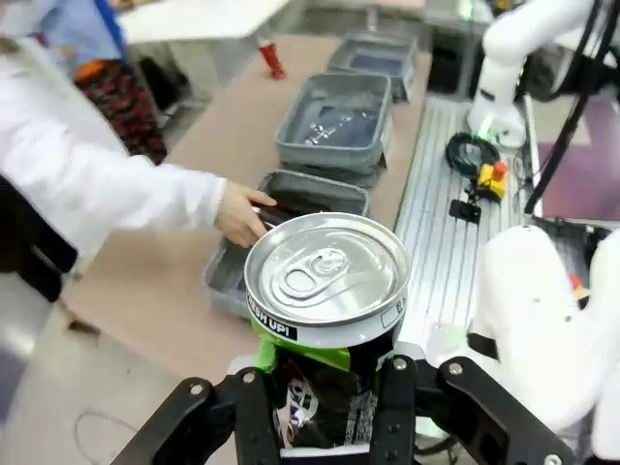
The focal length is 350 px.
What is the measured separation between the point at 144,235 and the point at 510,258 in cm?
69.8

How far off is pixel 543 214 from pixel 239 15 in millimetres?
1519

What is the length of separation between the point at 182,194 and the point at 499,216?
76.5 centimetres

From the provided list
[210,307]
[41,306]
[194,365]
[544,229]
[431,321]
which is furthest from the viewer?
[41,306]

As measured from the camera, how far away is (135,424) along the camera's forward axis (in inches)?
51.19

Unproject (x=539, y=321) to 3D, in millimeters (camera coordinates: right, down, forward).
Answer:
(236, 86, 302)

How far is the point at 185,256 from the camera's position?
0.683m

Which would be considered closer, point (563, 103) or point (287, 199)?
point (287, 199)

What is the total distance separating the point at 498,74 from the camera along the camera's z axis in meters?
0.807

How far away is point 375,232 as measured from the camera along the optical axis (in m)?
0.122

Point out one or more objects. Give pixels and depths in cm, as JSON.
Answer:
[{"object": "silver can", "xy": [326, 281], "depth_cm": 11.0}]

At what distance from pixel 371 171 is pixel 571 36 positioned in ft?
6.376

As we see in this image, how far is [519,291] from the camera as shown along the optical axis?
1.088 feet

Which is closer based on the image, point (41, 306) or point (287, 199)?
point (287, 199)

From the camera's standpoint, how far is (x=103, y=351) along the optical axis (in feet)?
4.927

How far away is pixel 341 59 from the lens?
3.293 ft

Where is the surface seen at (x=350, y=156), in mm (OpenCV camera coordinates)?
(78, -161, 679)

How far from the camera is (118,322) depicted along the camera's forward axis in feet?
1.996
